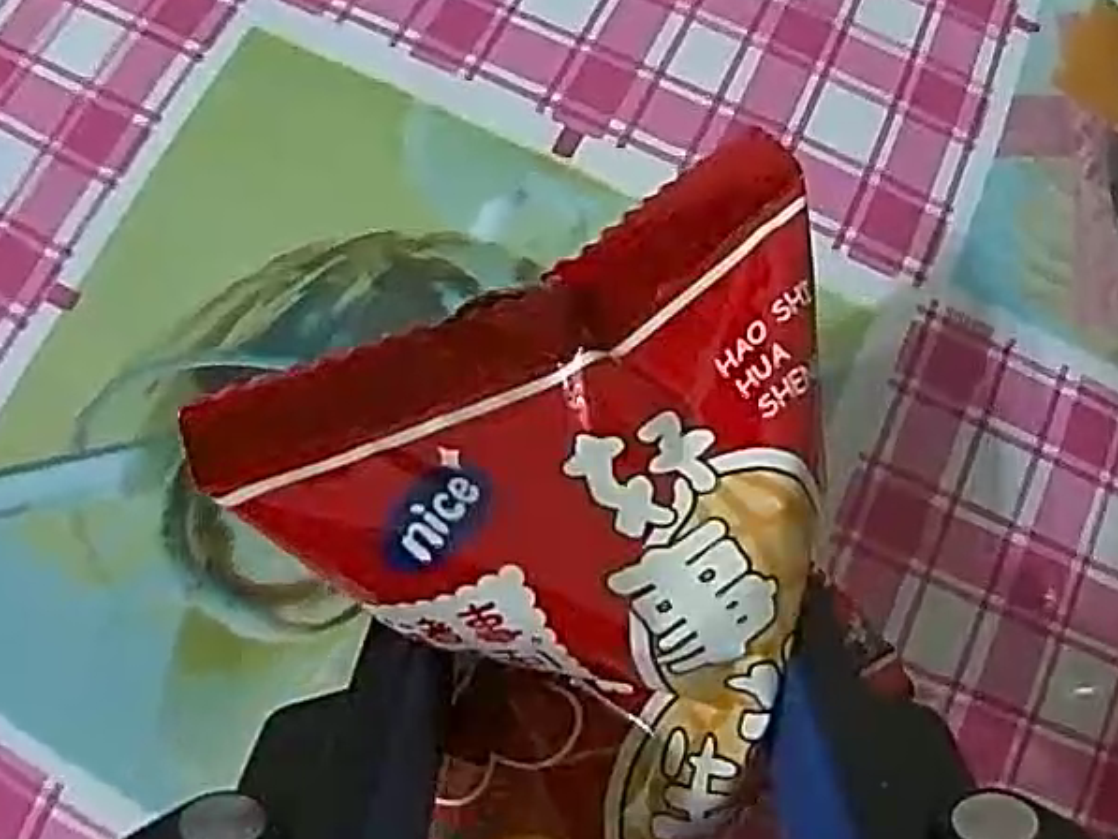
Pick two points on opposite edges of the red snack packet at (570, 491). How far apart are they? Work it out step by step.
Actual size ≈ 5.5 cm
Endpoints: (478, 300), (728, 816)
Size in the image = √((728 − 478)² + (816 − 300)²) = 573 px
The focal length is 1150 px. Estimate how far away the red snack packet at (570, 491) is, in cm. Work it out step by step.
Depth = focal length × actual size / size in the image = 1150 × 5.5 / 573 = 11.0 cm
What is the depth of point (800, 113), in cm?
18.6
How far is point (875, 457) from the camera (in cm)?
16.7
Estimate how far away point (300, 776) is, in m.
0.082
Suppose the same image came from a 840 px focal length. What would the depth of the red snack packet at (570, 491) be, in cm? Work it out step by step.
Depth = focal length × actual size / size in the image = 840 × 5.5 / 573 = 8.1 cm
